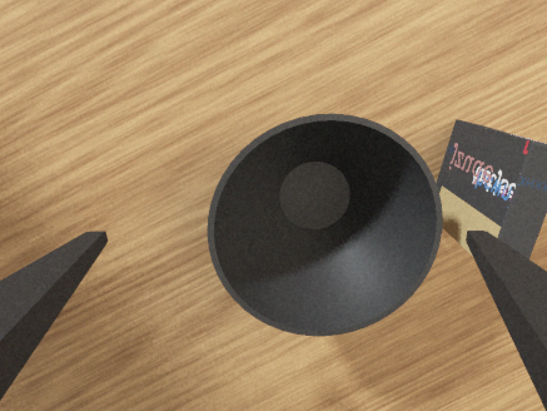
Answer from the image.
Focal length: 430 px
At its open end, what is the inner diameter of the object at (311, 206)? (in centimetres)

8.0 cm

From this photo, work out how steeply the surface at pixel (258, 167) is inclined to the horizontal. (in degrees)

61 degrees

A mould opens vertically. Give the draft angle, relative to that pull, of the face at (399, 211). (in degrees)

29 degrees

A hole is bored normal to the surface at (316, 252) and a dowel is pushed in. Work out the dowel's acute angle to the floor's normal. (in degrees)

57 degrees

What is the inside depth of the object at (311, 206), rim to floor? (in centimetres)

4.3 cm

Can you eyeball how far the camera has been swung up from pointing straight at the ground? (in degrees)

19 degrees

